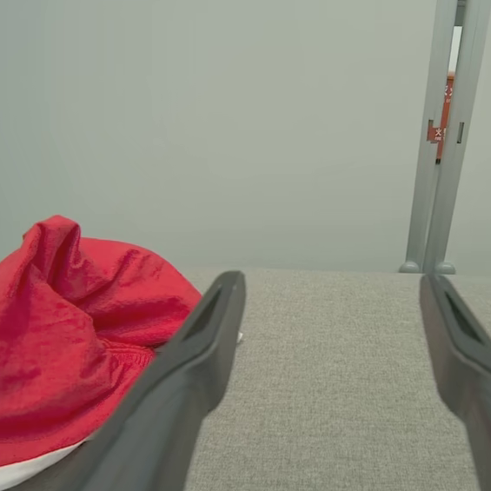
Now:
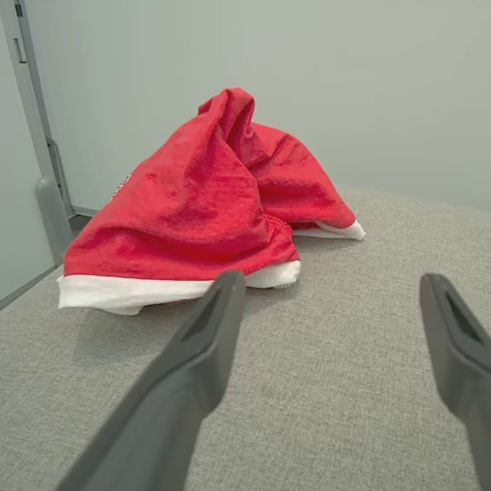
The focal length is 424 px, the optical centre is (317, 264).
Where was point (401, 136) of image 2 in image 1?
[286, 202]
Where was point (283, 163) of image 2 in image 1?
[131, 282]
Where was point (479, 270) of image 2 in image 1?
[364, 354]
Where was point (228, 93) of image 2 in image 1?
[41, 226]
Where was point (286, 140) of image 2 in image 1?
[131, 255]
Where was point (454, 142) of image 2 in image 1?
[339, 201]
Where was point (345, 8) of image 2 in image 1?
[207, 87]
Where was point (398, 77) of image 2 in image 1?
[272, 147]
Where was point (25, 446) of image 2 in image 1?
out of view
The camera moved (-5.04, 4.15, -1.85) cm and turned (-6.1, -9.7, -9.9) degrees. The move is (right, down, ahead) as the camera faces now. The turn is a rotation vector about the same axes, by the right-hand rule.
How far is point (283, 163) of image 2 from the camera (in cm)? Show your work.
Same point in image 1: (131, 282)
Lens distortion: small
Corrected for the turn = (131, 282) rotated by (6.1, 9.7, 9.9) degrees = (214, 213)
Parallax in x = 214 − 283 = -69 px
Pixels from centre = 214 − 317 = -103 px
Depth = (focal length × move right − pixels from centre × move ahead) / parallax = (424 × (-5.04) − (-103) × (-1.85)) / (-69) = (-2136.96 − 190.55) / (-69) = -2327.51 / (-69) = 33.7 cm
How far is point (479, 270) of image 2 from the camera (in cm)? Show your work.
Same point in image 1: (364, 354)
Lens distortion: small
Corrected for the turn = (364, 354) rotated by (6.1, 9.7, 9.9) degrees = (424, 323)
Parallax in x = 424 − 479 = -55 px
Pixels from centre = 424 − 317 = 107 px
Depth = (focal length × move right − pixels from centre × move ahead) / parallax = (424 × (-5.04) − 107 × (-1.85)) / (-55) = (-2136.96 − (-197.95)) / (-55) = -1939.01 / (-55) = 35.3 cm
